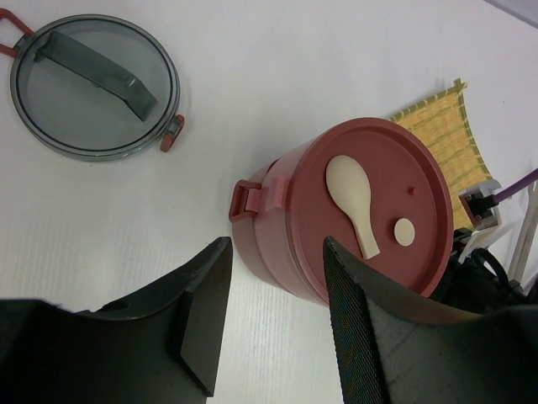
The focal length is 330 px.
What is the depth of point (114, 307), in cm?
7.2
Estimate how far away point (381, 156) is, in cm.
25.0
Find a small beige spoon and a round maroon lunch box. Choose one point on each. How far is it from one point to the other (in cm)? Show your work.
Small beige spoon: at (346, 178), depth: about 22.7 cm
Round maroon lunch box: at (284, 212), depth: about 21.4 cm
Gap in the image plane: about 4.9 cm
Depth gap = 22.7 - 21.4 = 1.3 cm
Distance = sqrt(gap in the image plane^2 + depth gap^2) = sqrt(4.9^2 + 1.3^2) = 5.1 cm
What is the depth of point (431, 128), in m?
0.483
